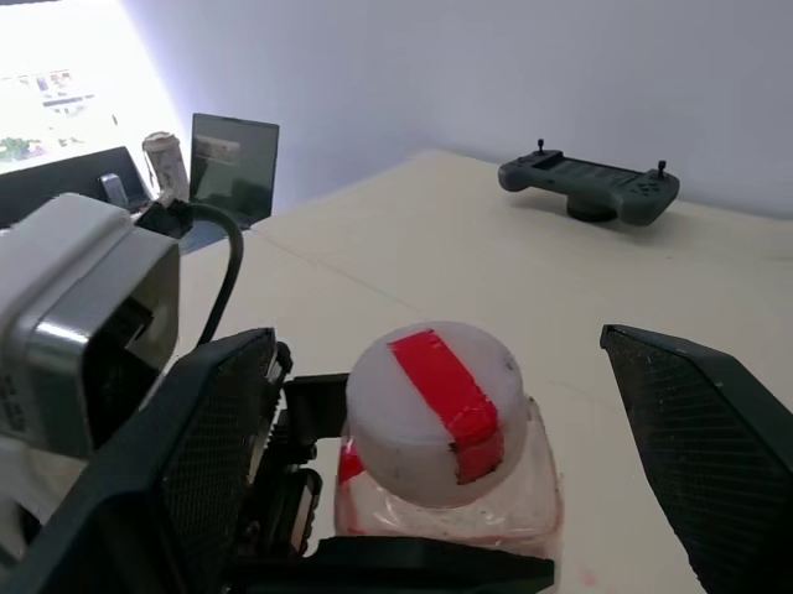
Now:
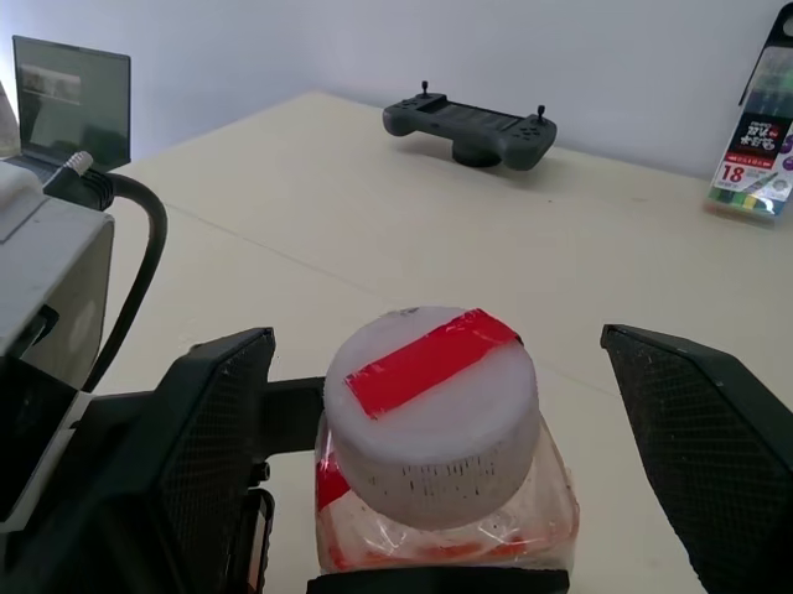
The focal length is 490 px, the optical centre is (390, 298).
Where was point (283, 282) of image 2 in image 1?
[393, 326]
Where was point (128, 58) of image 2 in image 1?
[277, 127]
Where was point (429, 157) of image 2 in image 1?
[543, 212]
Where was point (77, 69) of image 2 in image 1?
[237, 137]
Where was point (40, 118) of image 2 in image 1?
[205, 177]
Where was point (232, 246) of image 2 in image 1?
[351, 291]
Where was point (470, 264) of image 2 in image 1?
[577, 318]
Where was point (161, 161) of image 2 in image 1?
[297, 214]
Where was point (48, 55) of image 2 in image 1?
[217, 126]
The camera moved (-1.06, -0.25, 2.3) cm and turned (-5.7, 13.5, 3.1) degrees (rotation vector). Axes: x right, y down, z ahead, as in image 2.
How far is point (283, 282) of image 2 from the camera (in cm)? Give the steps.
In image 1: (393, 326)
Lens distortion: small
With the camera's turn undone = (393, 326) rotated by (5.7, -13.5, -3.1) degrees = (276, 280)
Disparity in x = 276 − 283 = -7 px, too small to triangulate
Estimated depth ≈ 41.6 cm
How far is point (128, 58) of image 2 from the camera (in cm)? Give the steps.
In image 1: (277, 127)
Lens distortion: small
With the camera's turn undone = (277, 127) rotated by (5.7, -13.5, -3.1) degrees = (125, 61)
Disparity in x = 125 − 128 = -3 px, too small to triangulate
Estimated depth ≈ 82.7 cm
